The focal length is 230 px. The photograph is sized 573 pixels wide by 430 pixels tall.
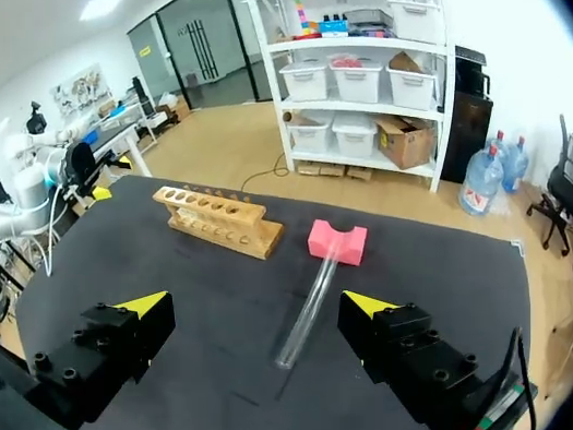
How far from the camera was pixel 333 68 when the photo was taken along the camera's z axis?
111.3 centimetres

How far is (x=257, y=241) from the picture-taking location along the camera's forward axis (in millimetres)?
357

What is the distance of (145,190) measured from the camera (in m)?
0.58

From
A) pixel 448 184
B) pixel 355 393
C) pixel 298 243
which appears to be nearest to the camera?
pixel 355 393

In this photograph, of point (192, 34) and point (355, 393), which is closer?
point (355, 393)

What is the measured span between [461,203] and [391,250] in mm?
1434

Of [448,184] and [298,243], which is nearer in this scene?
[298,243]

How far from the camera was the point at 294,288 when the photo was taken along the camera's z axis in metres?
0.32

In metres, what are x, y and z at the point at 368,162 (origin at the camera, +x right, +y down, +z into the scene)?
(0.571, -0.362, 1.502)

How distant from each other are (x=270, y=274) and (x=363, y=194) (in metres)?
1.32

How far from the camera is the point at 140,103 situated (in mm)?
2760

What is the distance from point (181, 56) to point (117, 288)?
4313mm

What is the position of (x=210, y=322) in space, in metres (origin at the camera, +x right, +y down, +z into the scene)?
(-0.107, 0.156, 0.293)

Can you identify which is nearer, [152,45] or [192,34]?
[192,34]

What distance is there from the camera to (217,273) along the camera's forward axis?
1.163ft

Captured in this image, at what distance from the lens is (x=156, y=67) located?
3.38 metres

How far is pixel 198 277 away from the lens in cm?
35.2

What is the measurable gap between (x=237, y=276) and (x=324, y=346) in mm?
171

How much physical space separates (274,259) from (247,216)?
0.09 meters

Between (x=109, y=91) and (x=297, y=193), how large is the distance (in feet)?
14.90

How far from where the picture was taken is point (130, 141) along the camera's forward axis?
1490mm

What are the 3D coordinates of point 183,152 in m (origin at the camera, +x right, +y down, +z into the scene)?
(-1.217, -0.760, 2.504)

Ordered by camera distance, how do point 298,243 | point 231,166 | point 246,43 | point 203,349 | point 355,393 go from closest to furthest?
point 355,393 → point 203,349 → point 298,243 → point 231,166 → point 246,43
